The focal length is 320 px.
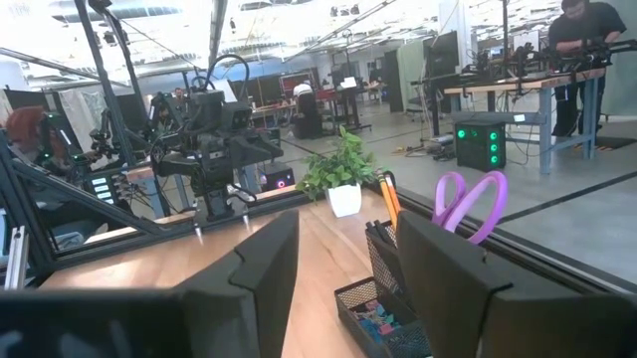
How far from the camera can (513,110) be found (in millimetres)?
3173

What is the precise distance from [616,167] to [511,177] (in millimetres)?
818

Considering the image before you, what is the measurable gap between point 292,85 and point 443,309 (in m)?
4.869

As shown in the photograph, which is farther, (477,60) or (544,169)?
(477,60)

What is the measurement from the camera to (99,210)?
2.175ft

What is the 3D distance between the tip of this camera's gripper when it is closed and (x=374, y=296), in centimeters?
31.1

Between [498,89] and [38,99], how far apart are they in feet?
15.193

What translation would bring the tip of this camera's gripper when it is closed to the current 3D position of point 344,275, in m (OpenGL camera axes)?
(0.028, -0.119, -0.350)

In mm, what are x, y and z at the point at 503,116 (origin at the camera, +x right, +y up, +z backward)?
(1807, 613, -3123)

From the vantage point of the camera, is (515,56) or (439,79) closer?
(515,56)

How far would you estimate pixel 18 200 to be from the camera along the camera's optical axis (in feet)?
2.030

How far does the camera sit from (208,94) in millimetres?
620

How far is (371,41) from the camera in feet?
15.622

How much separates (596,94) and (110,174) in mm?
4074

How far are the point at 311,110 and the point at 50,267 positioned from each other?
14.287 ft

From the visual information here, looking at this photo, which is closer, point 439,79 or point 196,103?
point 196,103

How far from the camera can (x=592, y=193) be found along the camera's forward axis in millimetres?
2372

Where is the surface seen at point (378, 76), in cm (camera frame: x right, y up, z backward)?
(91.7, 156.6, -486.4)

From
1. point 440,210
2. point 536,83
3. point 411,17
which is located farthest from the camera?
point 411,17

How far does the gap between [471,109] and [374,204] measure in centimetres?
361.8

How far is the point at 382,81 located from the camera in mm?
4880

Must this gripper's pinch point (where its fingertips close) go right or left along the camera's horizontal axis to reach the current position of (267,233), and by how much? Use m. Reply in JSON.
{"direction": "left", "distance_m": 0.024}

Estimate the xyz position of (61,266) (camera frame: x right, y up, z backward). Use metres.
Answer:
(-0.539, -0.181, -0.668)

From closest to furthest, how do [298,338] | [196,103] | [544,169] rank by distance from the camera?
[298,338] → [196,103] → [544,169]

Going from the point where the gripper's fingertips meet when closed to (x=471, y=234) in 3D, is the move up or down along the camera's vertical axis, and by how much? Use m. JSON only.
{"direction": "down", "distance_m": 0.064}

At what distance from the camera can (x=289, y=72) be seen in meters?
4.702

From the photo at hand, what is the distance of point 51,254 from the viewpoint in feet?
2.184
